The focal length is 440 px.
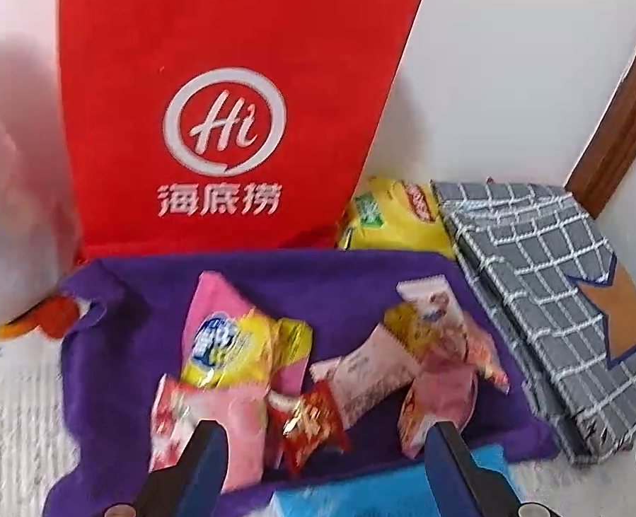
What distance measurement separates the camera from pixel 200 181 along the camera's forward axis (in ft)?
1.032

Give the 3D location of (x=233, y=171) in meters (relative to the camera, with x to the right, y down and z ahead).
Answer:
(-0.062, -0.066, 0.316)

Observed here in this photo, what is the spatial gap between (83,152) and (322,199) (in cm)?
19.1

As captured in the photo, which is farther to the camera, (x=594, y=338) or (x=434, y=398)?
(x=594, y=338)

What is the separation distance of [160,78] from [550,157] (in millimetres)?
559

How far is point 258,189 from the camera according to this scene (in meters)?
0.332

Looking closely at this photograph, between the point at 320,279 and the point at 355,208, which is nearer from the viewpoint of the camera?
the point at 320,279

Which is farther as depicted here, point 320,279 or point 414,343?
point 320,279

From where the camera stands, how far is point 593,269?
474mm

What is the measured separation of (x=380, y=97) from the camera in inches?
11.79

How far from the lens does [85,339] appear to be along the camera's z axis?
0.268m

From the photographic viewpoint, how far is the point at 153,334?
323 millimetres

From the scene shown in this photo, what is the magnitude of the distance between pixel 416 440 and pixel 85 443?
212mm

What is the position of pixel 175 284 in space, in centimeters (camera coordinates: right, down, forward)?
(-12.0, 2.0, 35.2)

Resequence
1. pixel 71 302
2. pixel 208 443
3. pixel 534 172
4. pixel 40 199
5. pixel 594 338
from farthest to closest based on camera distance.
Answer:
1. pixel 534 172
2. pixel 594 338
3. pixel 71 302
4. pixel 40 199
5. pixel 208 443

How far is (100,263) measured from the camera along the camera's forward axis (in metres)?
0.321

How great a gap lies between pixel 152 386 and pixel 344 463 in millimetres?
149

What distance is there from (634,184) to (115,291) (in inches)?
27.88

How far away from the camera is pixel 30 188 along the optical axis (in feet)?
0.941

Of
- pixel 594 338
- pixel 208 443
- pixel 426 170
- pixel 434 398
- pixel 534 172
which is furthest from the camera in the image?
pixel 534 172

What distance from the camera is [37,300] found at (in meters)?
0.314

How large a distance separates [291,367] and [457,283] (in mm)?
193

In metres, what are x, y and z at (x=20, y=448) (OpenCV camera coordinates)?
(-0.211, 0.124, 0.230)
